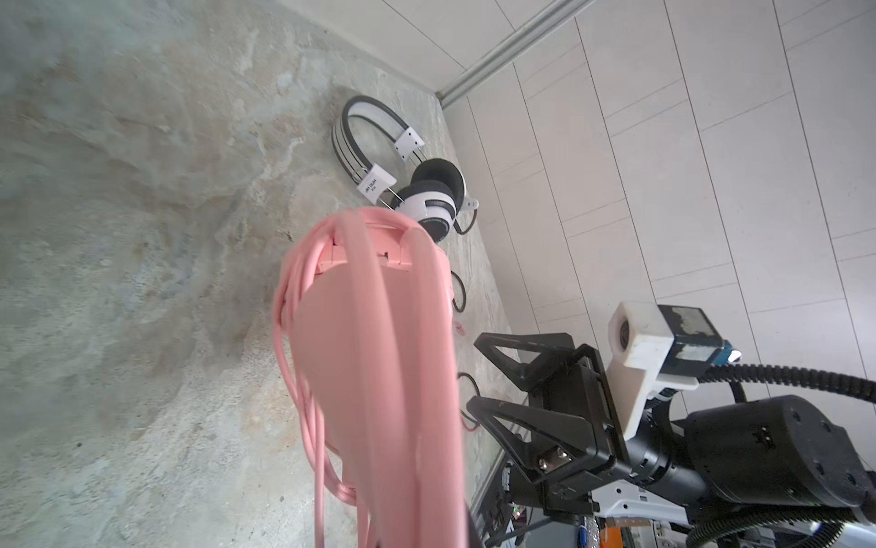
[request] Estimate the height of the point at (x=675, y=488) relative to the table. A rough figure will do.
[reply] About 277 mm
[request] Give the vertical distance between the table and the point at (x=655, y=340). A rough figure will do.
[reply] About 291 mm
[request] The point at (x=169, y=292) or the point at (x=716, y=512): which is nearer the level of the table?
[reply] The point at (x=169, y=292)
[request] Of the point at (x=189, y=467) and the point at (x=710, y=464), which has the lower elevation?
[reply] The point at (x=189, y=467)
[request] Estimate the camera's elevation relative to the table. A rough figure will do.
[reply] About 296 mm
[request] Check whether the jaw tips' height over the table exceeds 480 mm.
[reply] No
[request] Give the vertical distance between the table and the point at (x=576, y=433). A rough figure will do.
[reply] About 236 mm
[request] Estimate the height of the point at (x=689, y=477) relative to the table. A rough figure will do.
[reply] About 287 mm
